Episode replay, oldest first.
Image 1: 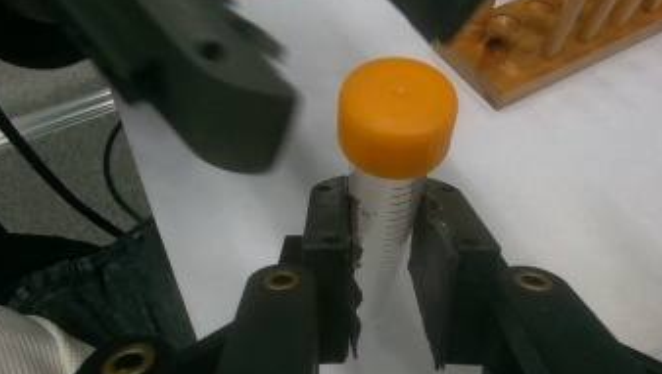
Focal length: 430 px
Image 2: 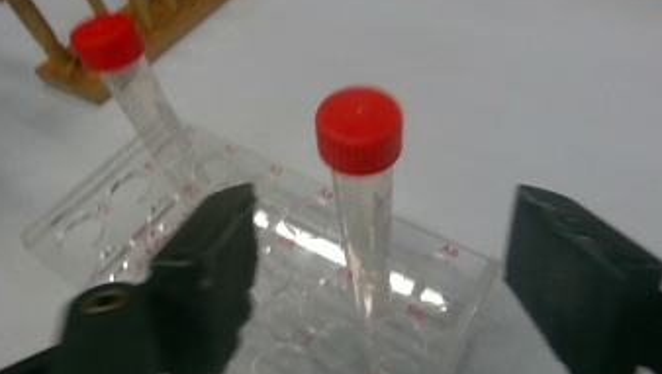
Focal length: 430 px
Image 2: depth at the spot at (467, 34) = 0.325 m
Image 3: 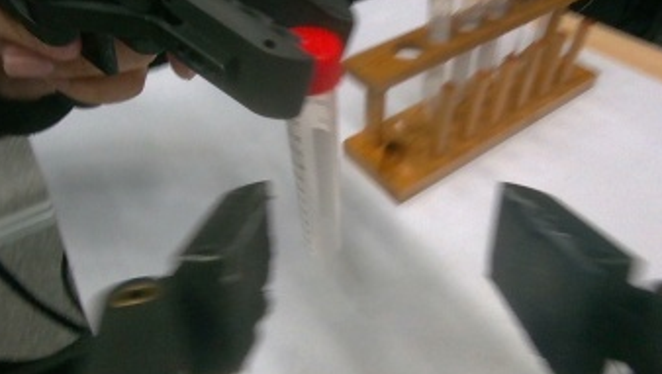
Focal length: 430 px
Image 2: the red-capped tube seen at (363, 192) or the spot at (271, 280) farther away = the spot at (271, 280)
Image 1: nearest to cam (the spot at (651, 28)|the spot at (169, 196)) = the spot at (169, 196)
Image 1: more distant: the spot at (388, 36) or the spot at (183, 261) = the spot at (388, 36)
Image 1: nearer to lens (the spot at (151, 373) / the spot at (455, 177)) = the spot at (151, 373)
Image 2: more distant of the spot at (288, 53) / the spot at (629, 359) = the spot at (288, 53)
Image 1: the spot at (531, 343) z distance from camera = 0.056 m
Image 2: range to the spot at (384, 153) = 0.097 m
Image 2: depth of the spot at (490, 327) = 0.189 m
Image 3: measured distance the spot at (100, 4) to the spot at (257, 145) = 0.248 m
